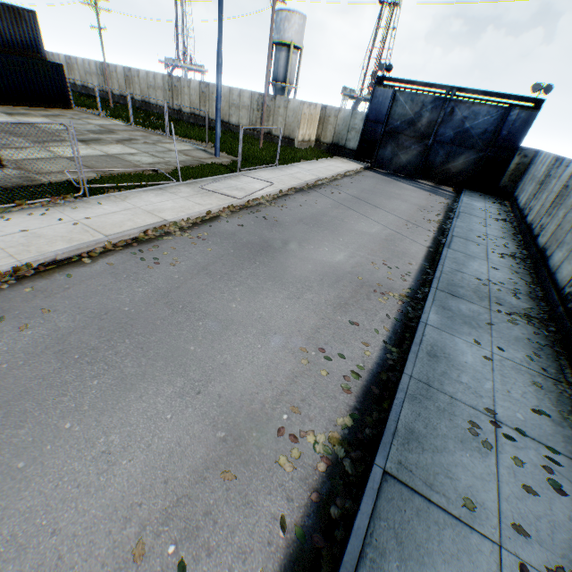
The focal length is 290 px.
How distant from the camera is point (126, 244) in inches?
303

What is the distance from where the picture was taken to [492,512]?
3467 millimetres

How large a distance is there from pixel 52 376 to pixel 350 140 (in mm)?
26553

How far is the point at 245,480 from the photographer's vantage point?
11.5 ft

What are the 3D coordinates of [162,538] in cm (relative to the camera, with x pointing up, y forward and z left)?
(-261, 296, 128)

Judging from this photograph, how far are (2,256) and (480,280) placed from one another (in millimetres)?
12323

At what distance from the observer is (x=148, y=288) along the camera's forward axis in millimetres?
6297

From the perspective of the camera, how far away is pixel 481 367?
5.57 metres

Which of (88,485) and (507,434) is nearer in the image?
(88,485)

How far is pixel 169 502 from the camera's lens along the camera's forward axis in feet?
10.5

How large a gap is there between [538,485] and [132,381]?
588cm

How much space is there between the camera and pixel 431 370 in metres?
5.30

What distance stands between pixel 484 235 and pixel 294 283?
10.3 meters

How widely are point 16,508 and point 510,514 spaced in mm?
5583

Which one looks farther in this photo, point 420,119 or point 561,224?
point 420,119

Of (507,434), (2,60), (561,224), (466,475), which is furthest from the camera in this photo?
(2,60)

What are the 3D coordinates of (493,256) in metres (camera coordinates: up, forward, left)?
(1.09, 10.73, -7.80)

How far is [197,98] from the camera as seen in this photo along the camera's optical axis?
27312 millimetres

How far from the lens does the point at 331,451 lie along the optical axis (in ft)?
13.0

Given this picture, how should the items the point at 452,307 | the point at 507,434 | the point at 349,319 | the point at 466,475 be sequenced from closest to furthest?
the point at 466,475 → the point at 507,434 → the point at 349,319 → the point at 452,307

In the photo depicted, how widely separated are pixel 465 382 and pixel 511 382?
0.99 metres

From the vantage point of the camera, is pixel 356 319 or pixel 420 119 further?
pixel 420 119

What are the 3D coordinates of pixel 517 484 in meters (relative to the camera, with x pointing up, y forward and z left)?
(-2.64, 3.79, -3.08)
